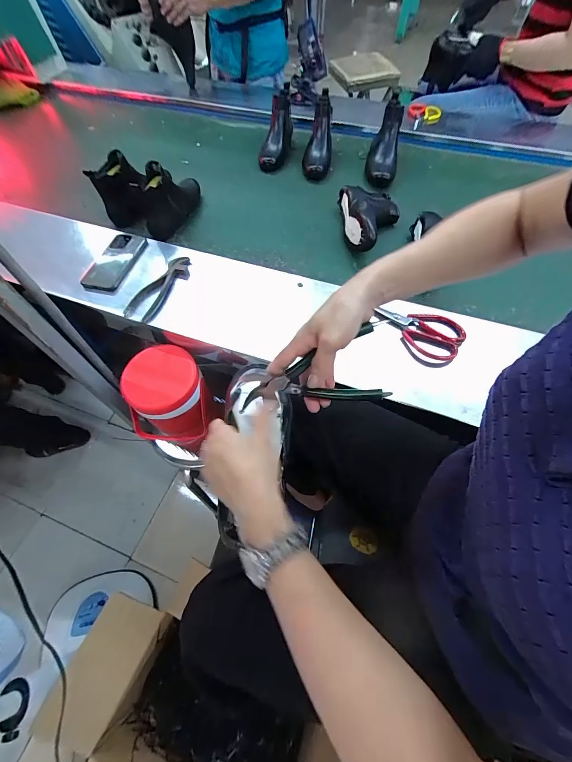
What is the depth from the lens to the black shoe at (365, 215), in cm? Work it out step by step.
Edge pixels: (358, 186), (358, 253)
Real span across the line of sight ≈ 16.6 cm
Apparent span = 253 - 186 = 67 px
Focal length ≈ 300 px
Depth = focal length · real span / apparent span = 300 · 16.6 / 67 = 74.3 cm
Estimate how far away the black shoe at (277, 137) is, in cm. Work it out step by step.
Edge pixels: (286, 92), (266, 173)
Real span across the line of sight ≈ 26.0 cm
Apparent span = √((286 - 266)² + (173 - 92)²) = 83 px
Depth = focal length · real span / apparent span = 300 · 26.0 / 83 = 94.0 cm
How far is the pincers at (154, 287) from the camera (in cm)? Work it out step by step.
Edge pixels: (183, 256), (129, 318)
Real span across the line of sight ≈ 17.4 cm
Apparent span = √((183 - 129)² + (318 - 256)²) = 82 px
Depth = focal length · real span / apparent span = 300 · 17.4 / 82 = 63.7 cm
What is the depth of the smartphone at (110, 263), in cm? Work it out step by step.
Edge pixels: (133, 235), (92, 291)
Real span across the line of sight ≈ 15.6 cm
Apparent span = √((133 - 92)² + (291 - 235)²) = 69 px
Depth = focal length · real span / apparent span = 300 · 15.6 / 69 = 67.8 cm
